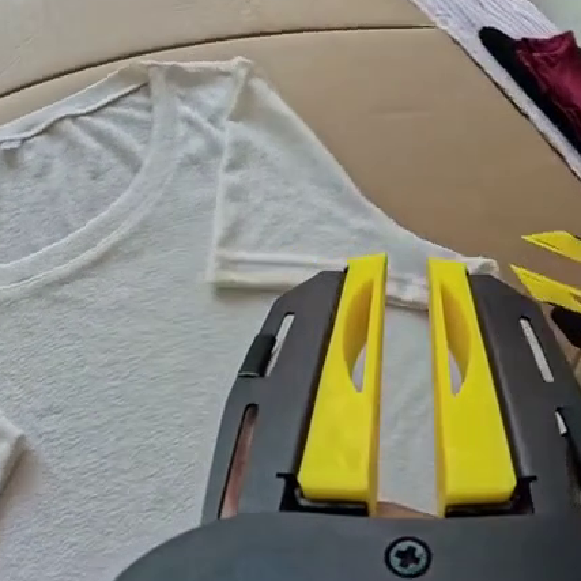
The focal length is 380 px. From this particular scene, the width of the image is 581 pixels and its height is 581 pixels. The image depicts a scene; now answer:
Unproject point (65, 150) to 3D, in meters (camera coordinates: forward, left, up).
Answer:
(0.309, 0.208, 0.117)

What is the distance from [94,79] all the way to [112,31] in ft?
0.297

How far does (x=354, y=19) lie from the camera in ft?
1.718

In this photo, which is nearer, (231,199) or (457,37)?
(231,199)

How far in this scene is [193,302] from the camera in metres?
0.289

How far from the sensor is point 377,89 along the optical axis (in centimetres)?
46.0

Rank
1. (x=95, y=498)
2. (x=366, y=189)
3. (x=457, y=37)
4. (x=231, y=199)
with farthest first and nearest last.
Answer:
(x=457, y=37) > (x=366, y=189) > (x=231, y=199) > (x=95, y=498)

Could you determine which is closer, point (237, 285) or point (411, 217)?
point (237, 285)

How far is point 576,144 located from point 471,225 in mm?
471

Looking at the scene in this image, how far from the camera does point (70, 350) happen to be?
253 mm

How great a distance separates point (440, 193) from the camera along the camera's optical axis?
0.408 m

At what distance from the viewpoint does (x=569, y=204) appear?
480 mm

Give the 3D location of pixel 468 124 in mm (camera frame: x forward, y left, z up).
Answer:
(487, -253, 246)

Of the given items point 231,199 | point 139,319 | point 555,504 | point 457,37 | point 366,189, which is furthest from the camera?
point 457,37

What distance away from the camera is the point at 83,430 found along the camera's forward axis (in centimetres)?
23.7

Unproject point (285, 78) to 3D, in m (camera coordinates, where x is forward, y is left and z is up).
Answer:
(0.421, 0.017, 0.250)

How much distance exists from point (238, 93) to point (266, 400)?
14.64 inches

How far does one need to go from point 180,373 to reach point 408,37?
24.61 inches

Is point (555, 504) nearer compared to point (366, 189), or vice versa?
point (555, 504)

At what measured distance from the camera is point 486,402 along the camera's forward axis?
2.80 inches

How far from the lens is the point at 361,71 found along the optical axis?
46.7cm

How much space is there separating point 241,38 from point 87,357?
0.407 meters

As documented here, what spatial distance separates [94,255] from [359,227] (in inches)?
8.98
